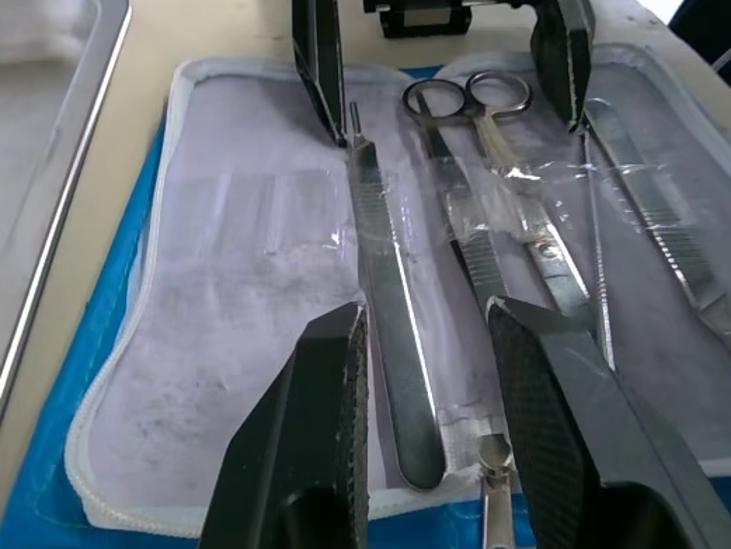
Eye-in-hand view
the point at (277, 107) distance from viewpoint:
0.19 meters
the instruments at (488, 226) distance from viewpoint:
0.15 meters
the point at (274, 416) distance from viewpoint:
0.07 meters
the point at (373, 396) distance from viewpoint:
0.12 meters
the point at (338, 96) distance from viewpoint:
0.18 meters
